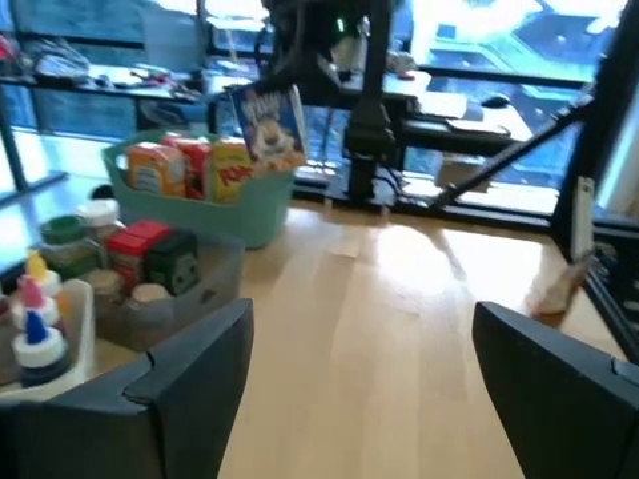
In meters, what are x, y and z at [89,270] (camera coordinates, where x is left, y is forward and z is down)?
(0.241, 0.450, 0.033)

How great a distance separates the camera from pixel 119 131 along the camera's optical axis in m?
3.743

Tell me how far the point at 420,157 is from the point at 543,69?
2328 millimetres

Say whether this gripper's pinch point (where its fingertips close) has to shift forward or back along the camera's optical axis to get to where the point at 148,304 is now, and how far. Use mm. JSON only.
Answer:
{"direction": "forward", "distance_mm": 290}

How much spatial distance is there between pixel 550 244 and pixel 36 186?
10.395ft

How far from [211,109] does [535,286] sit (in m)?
2.066

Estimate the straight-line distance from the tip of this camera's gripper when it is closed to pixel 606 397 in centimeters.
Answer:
5.7

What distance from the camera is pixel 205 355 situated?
0.075 meters

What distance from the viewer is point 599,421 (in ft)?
0.206

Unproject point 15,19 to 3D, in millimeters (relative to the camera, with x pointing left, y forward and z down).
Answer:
(2500, 3533, -1809)

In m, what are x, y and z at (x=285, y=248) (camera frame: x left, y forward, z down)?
(0.052, 0.661, 0.013)

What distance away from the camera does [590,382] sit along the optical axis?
65 mm

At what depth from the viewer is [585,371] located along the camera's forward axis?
67 mm

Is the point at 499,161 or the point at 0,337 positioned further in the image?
the point at 499,161

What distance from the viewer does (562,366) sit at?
71 millimetres

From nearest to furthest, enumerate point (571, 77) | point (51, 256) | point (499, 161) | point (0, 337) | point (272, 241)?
point (0, 337) → point (51, 256) → point (272, 241) → point (499, 161) → point (571, 77)

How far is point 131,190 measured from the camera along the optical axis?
61.9 cm

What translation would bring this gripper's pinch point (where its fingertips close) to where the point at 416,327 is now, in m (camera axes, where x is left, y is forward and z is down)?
(-0.103, 0.397, 0.084)

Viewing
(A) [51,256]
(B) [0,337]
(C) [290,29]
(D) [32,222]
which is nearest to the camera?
(B) [0,337]

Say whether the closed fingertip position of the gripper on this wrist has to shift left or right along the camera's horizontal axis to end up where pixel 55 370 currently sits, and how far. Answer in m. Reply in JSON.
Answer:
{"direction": "left", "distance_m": 0.200}

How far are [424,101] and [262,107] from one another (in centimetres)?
94.1

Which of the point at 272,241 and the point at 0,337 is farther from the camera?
the point at 272,241

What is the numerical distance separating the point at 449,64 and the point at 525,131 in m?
2.203

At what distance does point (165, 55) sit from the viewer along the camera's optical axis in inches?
118.47

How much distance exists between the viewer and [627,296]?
2.514 ft

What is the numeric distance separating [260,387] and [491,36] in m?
3.314

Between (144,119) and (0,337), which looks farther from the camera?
(144,119)
